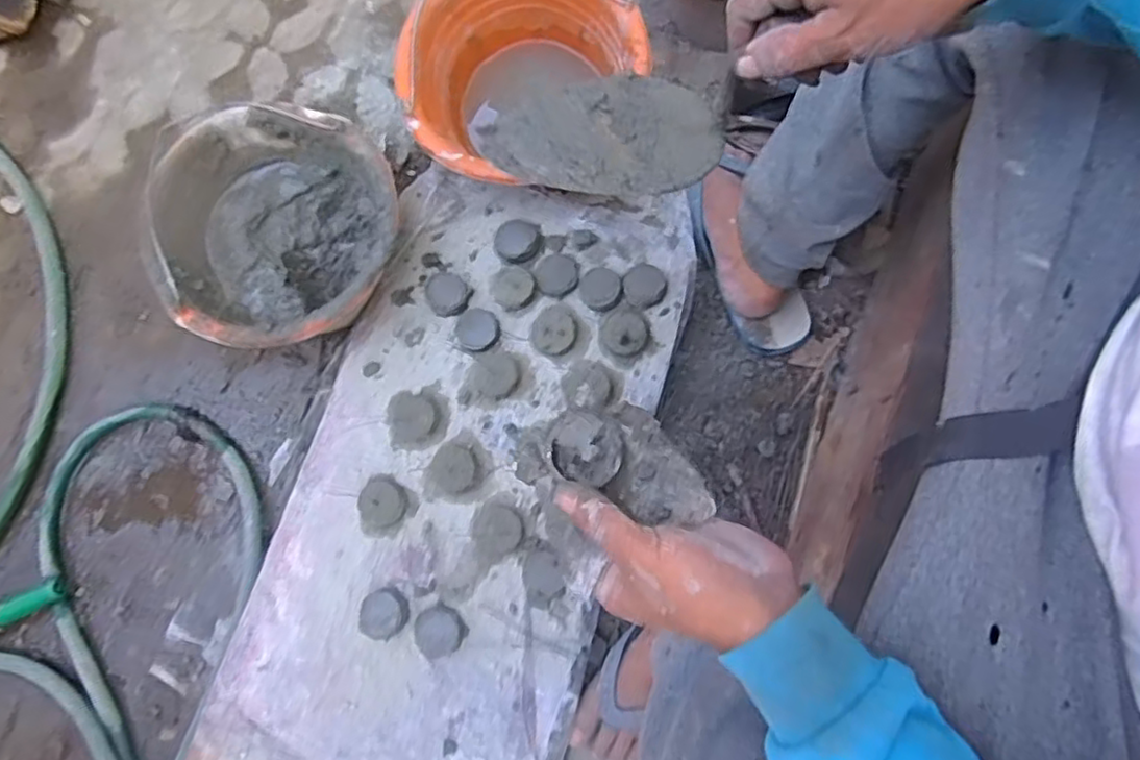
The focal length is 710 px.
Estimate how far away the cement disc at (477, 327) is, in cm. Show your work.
Edge pixels: (453, 331), (501, 331)
Physical size ≈ 4.9 cm
Apparent size = 501 - 453 = 48 px
Depth = focal length · physical size / apparent size = 710 · 4.9 / 48 = 72.5 cm
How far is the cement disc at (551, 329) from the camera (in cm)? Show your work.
Edge pixels: (554, 304), (554, 356)
Physical size ≈ 5.3 cm
Apparent size = 356 - 304 = 52 px
Depth = focal length · physical size / apparent size = 710 · 5.3 / 52 = 72.4 cm
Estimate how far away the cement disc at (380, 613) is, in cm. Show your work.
Edge pixels: (383, 587), (383, 640)
Physical size ≈ 5.1 cm
Apparent size = 640 - 587 = 53 px
Depth = focal length · physical size / apparent size = 710 · 5.1 / 53 = 68.3 cm
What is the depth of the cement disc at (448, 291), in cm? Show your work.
Edge pixels: (424, 292), (472, 292)
Physical size ≈ 4.9 cm
Apparent size = 472 - 424 = 48 px
Depth = focal length · physical size / apparent size = 710 · 4.9 / 48 = 72.5 cm
